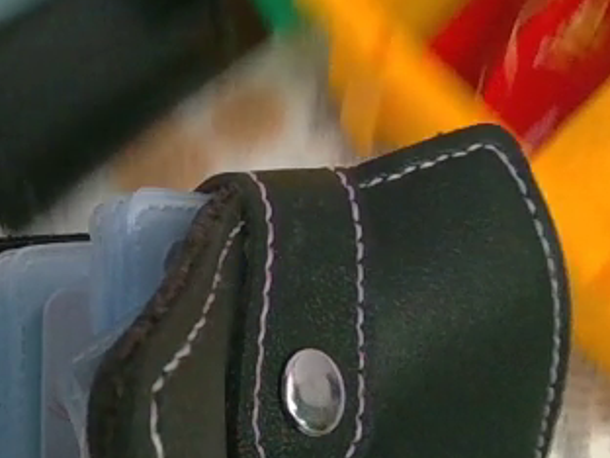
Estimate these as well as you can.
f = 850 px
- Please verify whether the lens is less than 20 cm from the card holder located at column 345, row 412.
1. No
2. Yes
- 2
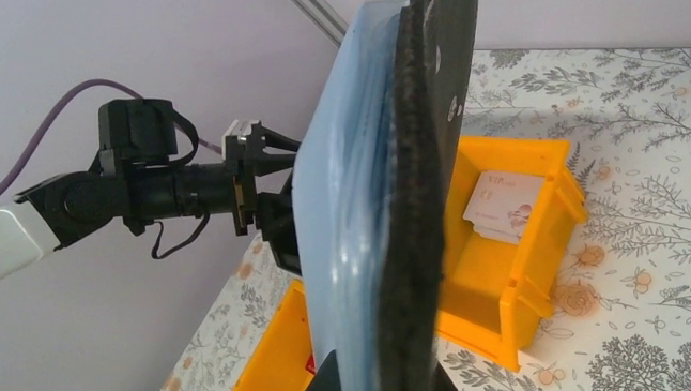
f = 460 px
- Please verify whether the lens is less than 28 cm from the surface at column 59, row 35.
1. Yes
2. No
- 2
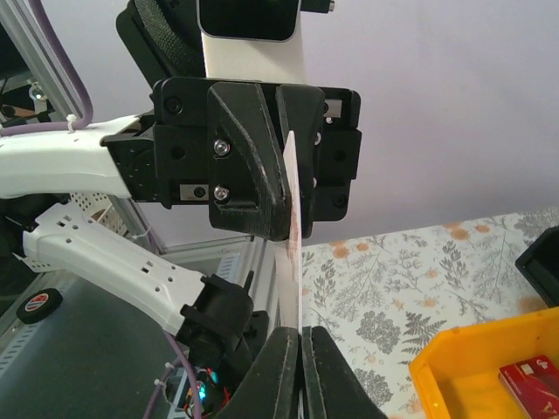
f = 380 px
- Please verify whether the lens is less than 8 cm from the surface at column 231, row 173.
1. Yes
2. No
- 2
